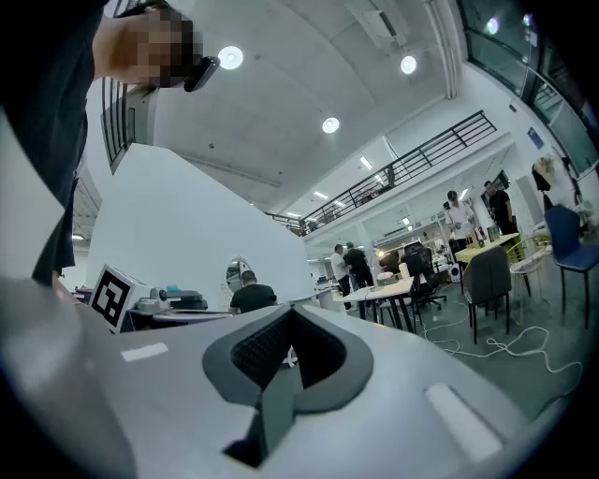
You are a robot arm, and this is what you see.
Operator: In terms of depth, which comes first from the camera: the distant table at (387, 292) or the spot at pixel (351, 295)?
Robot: Should be the distant table at (387, 292).
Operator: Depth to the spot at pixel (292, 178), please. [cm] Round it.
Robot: I'd say 655 cm.
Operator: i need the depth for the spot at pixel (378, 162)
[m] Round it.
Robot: It's 5.55 m away.
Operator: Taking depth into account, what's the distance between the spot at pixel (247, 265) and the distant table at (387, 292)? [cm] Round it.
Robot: My estimate is 206 cm.
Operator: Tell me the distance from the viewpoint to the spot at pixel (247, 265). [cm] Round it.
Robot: 233 cm or so.
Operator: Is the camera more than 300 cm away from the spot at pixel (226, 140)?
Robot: Yes.
